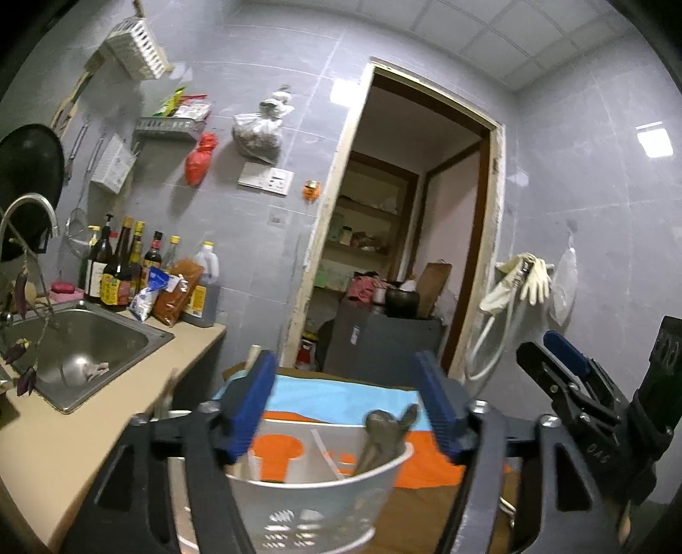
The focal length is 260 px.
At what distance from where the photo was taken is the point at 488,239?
1.017 metres

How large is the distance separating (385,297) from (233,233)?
1.004 m

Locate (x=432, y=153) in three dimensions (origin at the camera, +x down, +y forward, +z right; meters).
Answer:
(-1.191, 2.001, 0.800)

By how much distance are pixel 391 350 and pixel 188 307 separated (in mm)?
996

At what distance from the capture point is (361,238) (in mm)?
2235

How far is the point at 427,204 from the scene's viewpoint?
200.9 cm

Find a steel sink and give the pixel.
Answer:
[85, 350]

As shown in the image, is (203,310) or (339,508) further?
(203,310)

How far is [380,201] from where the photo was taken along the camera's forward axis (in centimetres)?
226.7

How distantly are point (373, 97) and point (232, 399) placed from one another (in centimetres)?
201.5

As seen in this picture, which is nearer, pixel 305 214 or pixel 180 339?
pixel 180 339

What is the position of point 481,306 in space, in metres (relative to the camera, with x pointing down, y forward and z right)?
(0.070, 0.904, 0.535)

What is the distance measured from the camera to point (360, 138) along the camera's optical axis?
203.6cm

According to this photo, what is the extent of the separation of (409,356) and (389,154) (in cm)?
175.6

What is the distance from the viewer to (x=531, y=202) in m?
0.898

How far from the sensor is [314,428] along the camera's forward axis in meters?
0.192

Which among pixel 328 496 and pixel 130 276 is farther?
pixel 130 276

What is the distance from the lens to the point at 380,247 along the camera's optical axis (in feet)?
7.459
